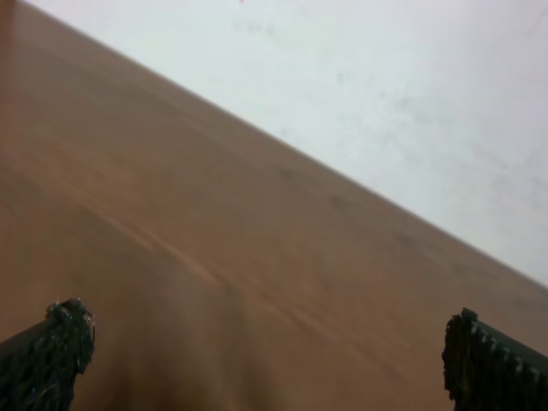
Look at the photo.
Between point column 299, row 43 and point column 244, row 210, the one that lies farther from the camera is point column 299, row 43.
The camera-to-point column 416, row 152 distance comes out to 0.58 metres.
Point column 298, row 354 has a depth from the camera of 0.29 metres.
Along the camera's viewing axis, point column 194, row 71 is 0.59 metres out.
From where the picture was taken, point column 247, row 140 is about 0.55 metres away.
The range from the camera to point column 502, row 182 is 0.58 metres.
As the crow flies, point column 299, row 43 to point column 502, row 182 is 0.38 metres.
